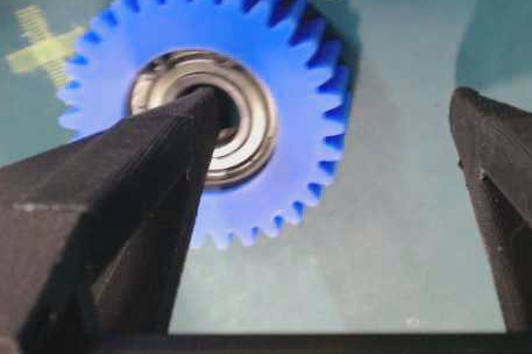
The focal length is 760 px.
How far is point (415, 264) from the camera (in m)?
0.189
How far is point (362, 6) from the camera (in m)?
0.166
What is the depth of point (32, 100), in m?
0.184
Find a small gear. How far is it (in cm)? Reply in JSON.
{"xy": [192, 27], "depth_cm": 15.3}
